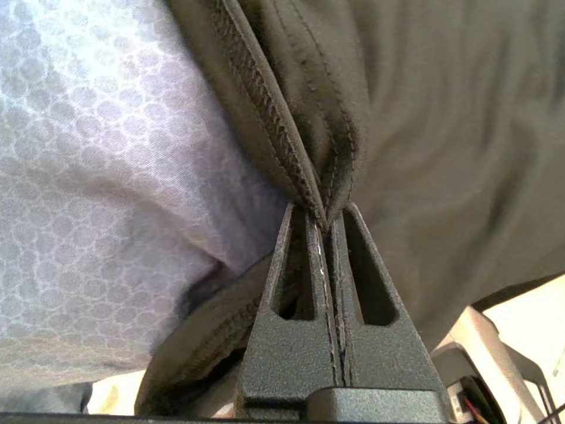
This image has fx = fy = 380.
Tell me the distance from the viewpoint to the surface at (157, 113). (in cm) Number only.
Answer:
13.2
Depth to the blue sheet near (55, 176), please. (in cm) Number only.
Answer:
12.9
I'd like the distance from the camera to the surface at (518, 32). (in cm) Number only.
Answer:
20.6
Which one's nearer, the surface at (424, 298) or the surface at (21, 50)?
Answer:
surface at (21, 50)
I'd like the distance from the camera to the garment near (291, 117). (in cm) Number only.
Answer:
11.3
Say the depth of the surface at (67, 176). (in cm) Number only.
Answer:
12.9
